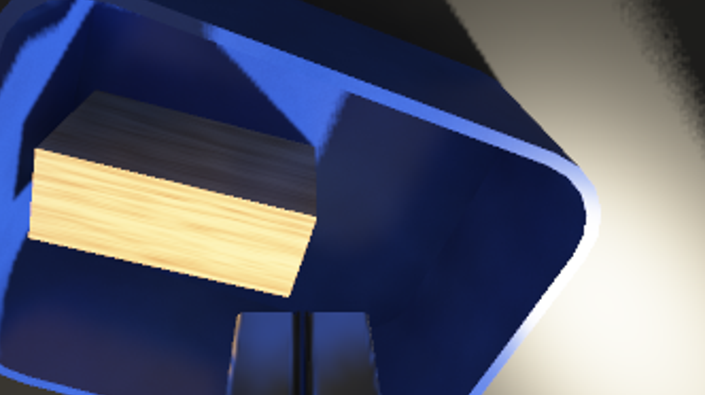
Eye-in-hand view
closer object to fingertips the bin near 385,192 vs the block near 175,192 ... The block.
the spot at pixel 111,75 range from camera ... 7 inches.
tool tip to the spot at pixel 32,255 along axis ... 3 inches.
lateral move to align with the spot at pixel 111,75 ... Left: 3 inches.
